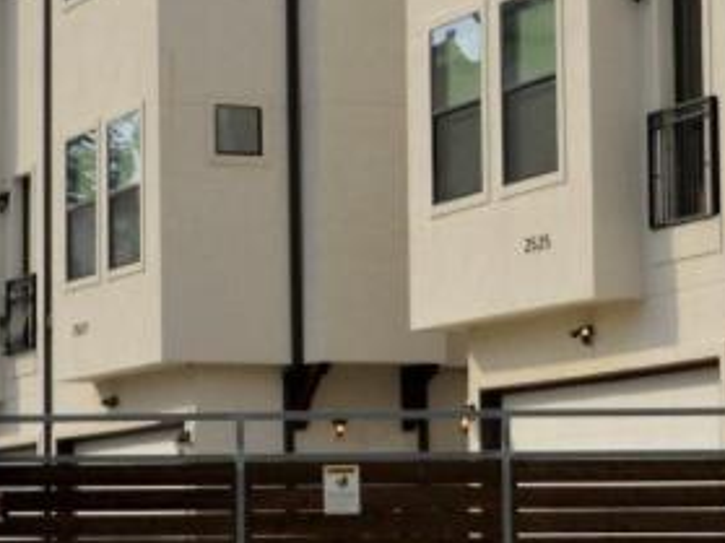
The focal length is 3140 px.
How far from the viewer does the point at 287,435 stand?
101 ft

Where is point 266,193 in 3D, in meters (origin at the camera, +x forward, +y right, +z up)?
(32.06, -0.98, 0.80)

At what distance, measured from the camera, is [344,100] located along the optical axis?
31449 millimetres

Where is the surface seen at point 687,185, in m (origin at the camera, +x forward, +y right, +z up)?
(24.63, 2.56, 0.67)

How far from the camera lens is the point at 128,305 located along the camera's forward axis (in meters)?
32.9

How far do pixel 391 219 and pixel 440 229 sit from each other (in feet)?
14.3

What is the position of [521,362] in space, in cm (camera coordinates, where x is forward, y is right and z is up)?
(2736, 138, -79)

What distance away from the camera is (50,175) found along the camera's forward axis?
35972 millimetres

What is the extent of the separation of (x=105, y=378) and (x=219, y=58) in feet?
13.6

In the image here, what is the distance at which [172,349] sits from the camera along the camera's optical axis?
31.7 meters

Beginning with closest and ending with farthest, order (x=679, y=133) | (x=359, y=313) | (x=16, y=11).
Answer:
(x=679, y=133) → (x=359, y=313) → (x=16, y=11)

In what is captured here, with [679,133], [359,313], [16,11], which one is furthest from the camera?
[16,11]

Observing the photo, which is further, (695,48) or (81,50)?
(81,50)

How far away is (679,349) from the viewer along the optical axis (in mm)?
24722

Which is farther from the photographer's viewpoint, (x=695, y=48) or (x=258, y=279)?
(x=258, y=279)

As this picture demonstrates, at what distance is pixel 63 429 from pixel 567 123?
13.3 meters

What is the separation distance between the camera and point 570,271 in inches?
996

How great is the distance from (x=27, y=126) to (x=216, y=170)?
612 cm

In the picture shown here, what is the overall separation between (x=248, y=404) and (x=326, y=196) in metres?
2.53

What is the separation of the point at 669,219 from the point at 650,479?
679 cm

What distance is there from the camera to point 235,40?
32138 mm

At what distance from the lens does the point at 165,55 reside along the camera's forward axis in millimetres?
31996

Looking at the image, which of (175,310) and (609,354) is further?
(175,310)
